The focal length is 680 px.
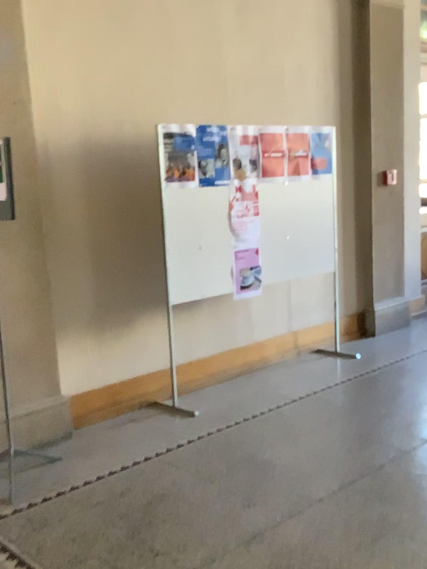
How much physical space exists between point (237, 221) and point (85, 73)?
144 cm

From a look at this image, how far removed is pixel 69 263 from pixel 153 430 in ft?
3.91

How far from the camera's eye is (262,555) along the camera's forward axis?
280 cm

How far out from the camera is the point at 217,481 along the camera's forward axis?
3.51 meters

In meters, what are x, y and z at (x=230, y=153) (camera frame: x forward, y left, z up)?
(4.86, -0.12, 0.93)

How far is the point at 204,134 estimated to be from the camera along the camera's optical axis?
471 centimetres

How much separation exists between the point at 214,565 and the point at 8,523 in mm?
1046

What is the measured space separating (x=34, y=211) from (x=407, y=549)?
2.72 metres

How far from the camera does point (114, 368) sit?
4.67 meters

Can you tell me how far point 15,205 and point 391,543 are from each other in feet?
8.68

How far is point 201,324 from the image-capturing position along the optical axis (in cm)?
495

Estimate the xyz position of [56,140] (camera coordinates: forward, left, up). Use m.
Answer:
(4.25, 0.98, 0.90)

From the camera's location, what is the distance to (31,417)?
4120 mm

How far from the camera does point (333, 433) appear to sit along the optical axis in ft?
13.3

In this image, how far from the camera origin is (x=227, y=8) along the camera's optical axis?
196 inches

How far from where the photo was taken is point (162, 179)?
14.8 feet

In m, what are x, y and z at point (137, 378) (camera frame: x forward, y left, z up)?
(4.77, 0.53, -0.66)

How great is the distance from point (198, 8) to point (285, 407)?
9.41ft
